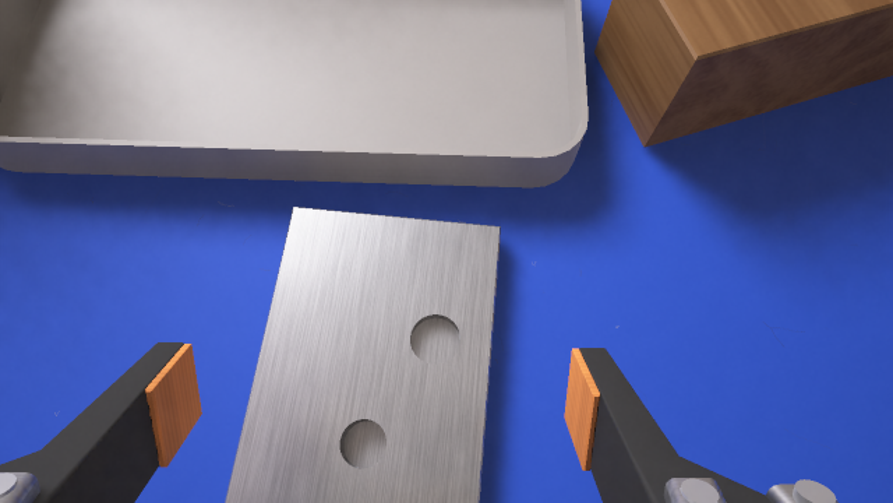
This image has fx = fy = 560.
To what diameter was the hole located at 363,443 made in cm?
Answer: 1.3 cm
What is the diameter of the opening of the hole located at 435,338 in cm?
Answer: 1.5 cm
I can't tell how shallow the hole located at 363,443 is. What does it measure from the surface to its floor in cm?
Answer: 0.6 cm
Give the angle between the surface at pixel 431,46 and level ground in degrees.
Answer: 0°
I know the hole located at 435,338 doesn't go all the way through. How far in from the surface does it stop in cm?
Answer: 0.4 cm
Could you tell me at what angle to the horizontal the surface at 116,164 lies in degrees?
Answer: 90°
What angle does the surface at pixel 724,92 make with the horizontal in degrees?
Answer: 90°
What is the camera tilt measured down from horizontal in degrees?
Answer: 68°
